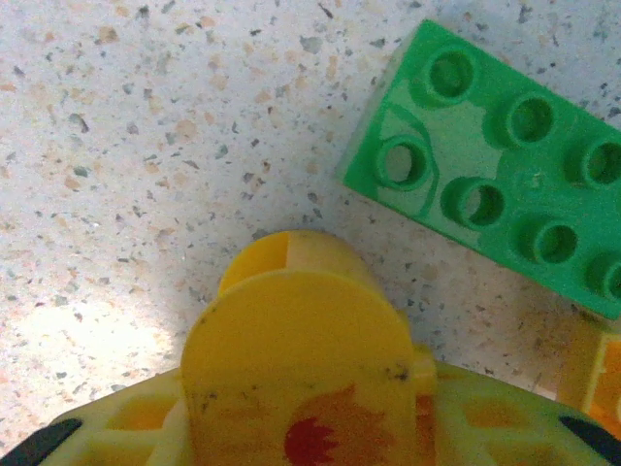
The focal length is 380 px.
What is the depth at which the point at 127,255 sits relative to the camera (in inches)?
3.49

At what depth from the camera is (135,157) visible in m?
0.084

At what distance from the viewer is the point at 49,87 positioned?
0.264 ft

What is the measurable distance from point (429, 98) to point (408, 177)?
0.045 feet

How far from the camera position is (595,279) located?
7.2 centimetres

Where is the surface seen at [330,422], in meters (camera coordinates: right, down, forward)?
(0.003, 0.032, 0.064)

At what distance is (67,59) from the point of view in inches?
3.13

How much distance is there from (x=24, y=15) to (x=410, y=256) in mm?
98

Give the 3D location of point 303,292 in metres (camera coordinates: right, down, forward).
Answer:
(-0.001, 0.009, 0.061)

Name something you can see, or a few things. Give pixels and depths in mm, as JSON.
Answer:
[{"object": "long green brick", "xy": [505, 165], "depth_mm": 68}]

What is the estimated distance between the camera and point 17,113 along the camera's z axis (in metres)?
0.081

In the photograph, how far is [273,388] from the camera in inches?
2.49

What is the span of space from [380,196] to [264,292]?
0.089ft

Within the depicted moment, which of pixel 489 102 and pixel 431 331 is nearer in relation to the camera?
pixel 489 102

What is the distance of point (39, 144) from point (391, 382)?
88 mm

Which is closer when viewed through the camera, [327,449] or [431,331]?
[327,449]

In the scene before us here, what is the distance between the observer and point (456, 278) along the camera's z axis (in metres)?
0.093
